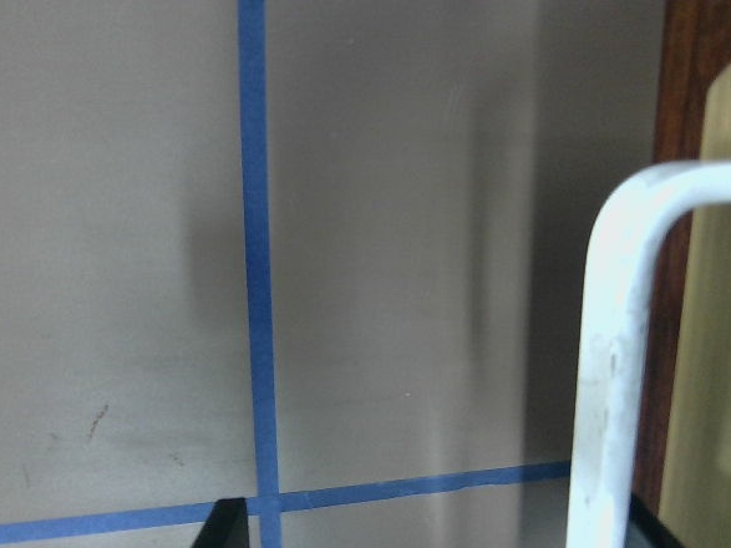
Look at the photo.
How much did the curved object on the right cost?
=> Can't tell from the photo.
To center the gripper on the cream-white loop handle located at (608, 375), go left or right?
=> Right.
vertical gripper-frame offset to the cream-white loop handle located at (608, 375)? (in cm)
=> Up 4.4 centimeters.
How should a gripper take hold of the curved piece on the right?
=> Close the jaws gently around its straight upright section and check the grip before lifting.
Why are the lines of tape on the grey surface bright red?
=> They aren't red; the lines on the grey surface are blue.
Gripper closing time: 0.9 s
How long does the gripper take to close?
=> The gripper takes 0.9 s to close.
